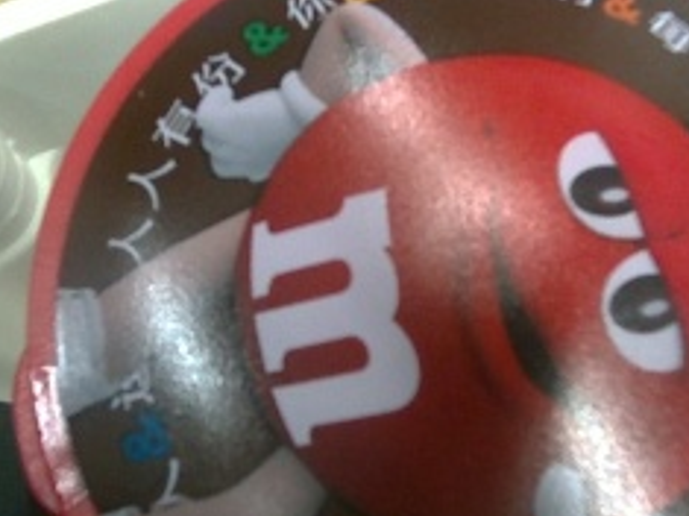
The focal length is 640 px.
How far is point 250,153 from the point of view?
0.04m

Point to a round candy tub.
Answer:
[482,268]

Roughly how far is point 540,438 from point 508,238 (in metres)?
0.01

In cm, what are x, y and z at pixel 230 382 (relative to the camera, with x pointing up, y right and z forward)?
(-0.8, -0.7, 3.9)

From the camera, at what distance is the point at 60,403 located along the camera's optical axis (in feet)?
0.13

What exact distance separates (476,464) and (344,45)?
0.03 meters

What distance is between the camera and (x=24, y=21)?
7.9cm

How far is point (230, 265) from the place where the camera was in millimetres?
40

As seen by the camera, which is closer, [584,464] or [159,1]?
[584,464]

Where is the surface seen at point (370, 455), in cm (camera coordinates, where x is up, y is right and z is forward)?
(-1.2, 0.2, 3.7)

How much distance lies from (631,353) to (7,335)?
0.09 m

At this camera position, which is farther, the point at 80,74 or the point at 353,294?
the point at 80,74

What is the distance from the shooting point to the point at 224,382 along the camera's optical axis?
0.04 metres

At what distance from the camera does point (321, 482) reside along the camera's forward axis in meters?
0.04

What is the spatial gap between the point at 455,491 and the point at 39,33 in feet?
0.24

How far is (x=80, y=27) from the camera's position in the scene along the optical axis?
0.269ft

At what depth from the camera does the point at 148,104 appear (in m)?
0.04
